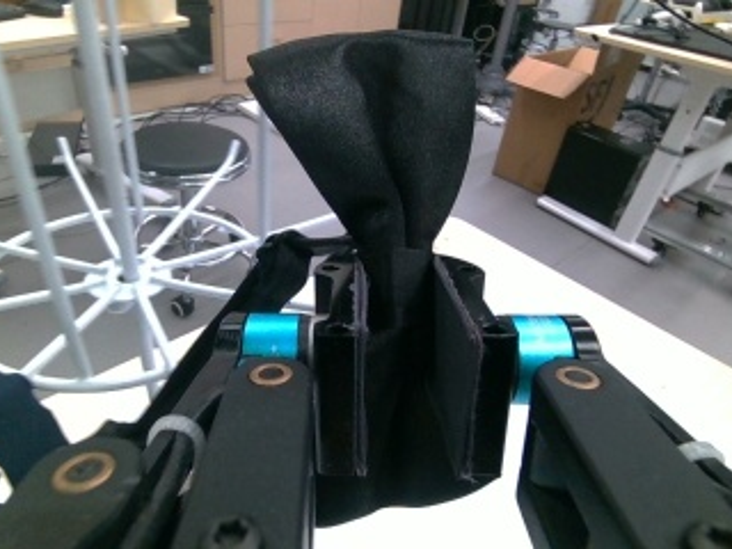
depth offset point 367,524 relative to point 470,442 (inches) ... 9
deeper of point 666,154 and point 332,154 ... point 666,154
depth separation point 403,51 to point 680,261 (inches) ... 72
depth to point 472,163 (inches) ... 95
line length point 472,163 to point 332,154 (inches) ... 96
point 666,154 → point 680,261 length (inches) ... 17
